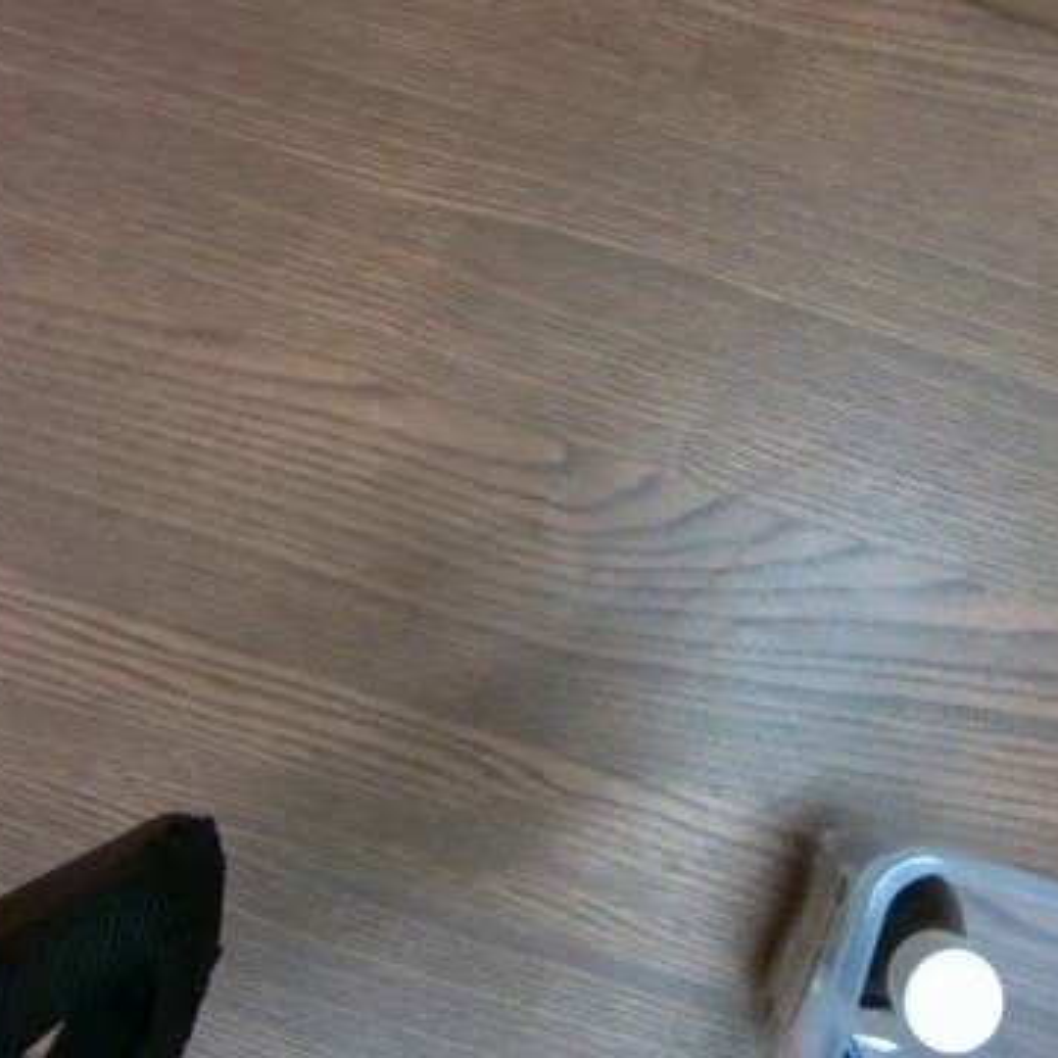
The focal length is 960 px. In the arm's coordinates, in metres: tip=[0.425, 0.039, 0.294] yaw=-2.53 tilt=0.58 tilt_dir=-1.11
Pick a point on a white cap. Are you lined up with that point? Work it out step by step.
White cap: pixel (944, 983)
Spot straight below the gripper: (595, 696)
Error right in the picture ≈ 0.101 m
Error up in the picture ≈ -0.077 m
Picture right, in the arm's axes = (cos(yaw), sin(yaw)) = (cos(-2.53), sin(-2.53)) = (-0.819, -0.574)
Picture up, in the arm's axes = (-sin(yaw), cos(yaw)) = (0.574, -0.819)
Move = error right × picture right + error up × picture up = 0.101 × (-0.819, -0.574) + (-0.077) × (0.574, -0.819) = (-0.127, 0.005) m
Target = tip + move = (0.425, 0.039) + (-0.127, 0.005) = (0.298, 0.044) m
Length of the move = √((-0.127)² + 0.005²) = 0.127 m
Lined up (within 0.02 m)? 0.127 ≥ 0.02, so no
